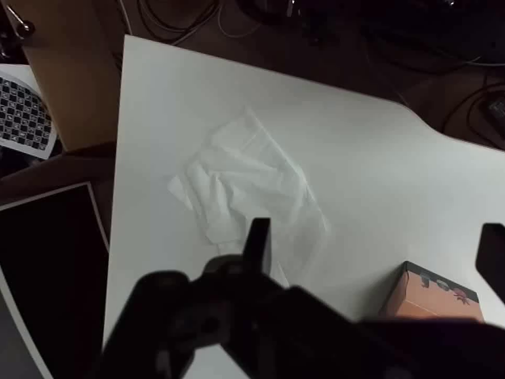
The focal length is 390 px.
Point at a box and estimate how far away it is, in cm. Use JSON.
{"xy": [426, 296], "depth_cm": 51.8}
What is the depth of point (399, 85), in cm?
132.7
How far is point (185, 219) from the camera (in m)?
0.701
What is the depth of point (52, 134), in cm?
110.7
